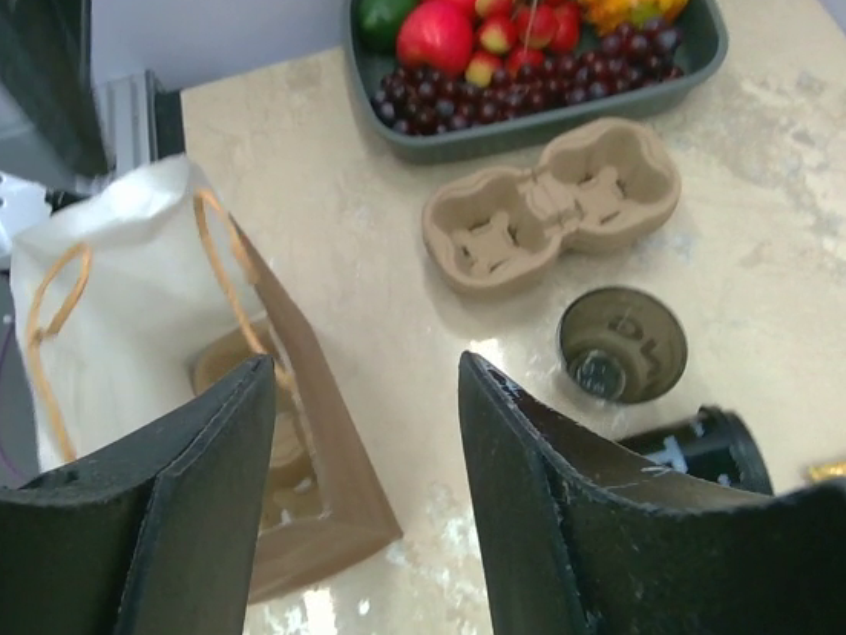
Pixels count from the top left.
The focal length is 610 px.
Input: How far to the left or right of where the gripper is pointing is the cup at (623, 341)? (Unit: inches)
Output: right 8.3 inches
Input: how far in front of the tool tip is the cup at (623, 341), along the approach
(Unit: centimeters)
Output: 20.7 centimeters
